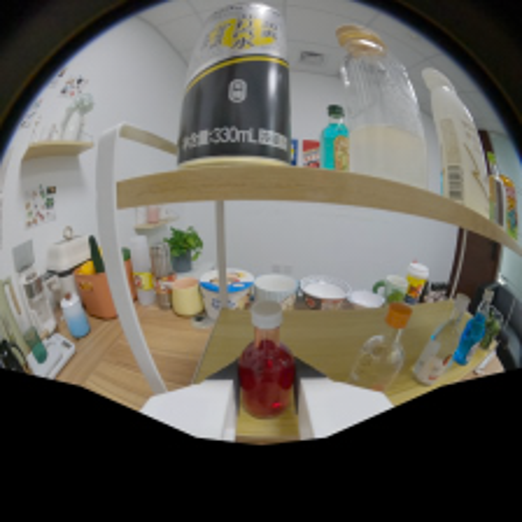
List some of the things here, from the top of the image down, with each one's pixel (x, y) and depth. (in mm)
green liquid bottle: [336, 136], 161 mm
green potted plant: [185, 245], 1224 mm
white plastic bottle: [140, 257], 516 mm
orange storage bin: [94, 290], 415 mm
white instant noodle bowl: [238, 294], 493 mm
yellow cup: [187, 299], 513 mm
clear bottle orange cap: [397, 318], 105 mm
clear glass jar: [381, 357], 111 mm

